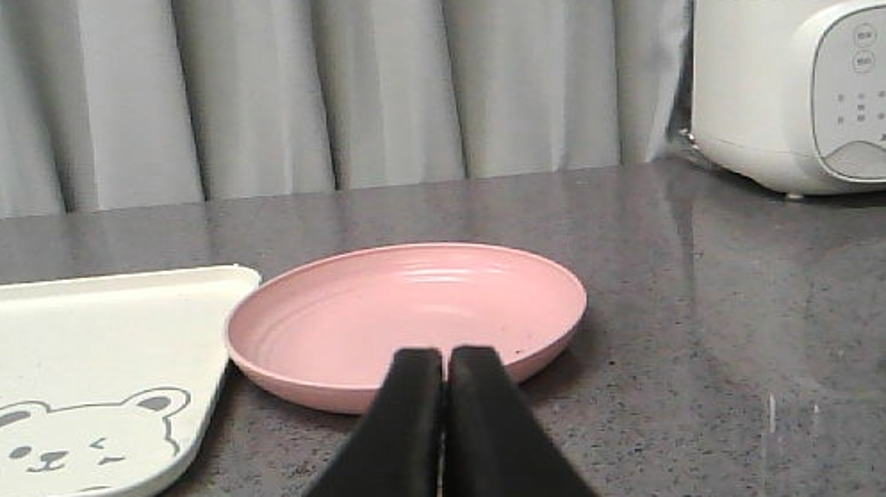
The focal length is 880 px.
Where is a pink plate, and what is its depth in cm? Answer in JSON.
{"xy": [314, 335], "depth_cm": 50.1}
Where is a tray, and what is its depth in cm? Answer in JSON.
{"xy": [49, 398], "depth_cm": 45.9}
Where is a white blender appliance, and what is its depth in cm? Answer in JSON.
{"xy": [849, 54], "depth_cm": 64.2}
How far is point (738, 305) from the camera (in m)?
0.522
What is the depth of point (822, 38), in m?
0.639
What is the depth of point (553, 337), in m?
0.427
